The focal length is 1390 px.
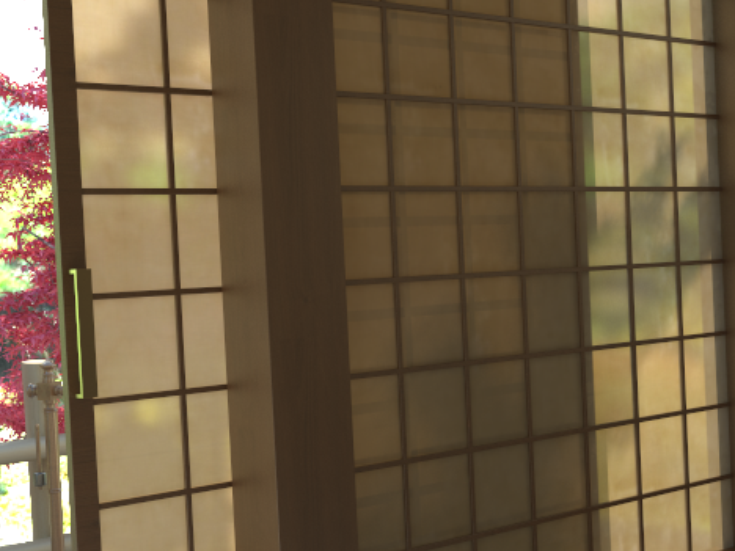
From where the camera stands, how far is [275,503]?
11.2 ft

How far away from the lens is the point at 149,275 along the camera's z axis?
3.43 meters

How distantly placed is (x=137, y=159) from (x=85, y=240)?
0.25 metres

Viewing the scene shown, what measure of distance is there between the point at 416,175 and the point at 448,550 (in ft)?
3.48

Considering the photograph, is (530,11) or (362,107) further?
(530,11)

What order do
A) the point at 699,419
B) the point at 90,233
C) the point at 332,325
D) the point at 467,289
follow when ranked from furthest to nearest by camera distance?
the point at 699,419
the point at 467,289
the point at 332,325
the point at 90,233

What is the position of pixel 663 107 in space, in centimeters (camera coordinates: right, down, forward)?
(98, -56, 462)

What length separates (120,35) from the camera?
3395 mm

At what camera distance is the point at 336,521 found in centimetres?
354

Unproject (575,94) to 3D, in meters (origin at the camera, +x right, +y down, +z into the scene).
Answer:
(0.65, -0.56, 4.33)

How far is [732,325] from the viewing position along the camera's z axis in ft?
15.7

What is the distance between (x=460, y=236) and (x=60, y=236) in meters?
1.21

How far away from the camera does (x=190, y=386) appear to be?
3.50 meters

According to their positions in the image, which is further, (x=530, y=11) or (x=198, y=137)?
(x=530, y=11)

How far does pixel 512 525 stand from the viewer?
4.09 m

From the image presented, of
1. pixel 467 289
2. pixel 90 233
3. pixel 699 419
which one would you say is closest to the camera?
pixel 90 233

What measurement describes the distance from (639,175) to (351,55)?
4.11 feet

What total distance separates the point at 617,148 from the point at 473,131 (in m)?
0.66

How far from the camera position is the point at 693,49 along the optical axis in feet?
15.5

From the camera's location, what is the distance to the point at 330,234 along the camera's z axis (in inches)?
140

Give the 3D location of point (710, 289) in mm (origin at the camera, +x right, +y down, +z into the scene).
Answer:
(1182, 49, 4770)

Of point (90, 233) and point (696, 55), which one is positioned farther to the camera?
point (696, 55)

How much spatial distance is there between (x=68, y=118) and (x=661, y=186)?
213 cm
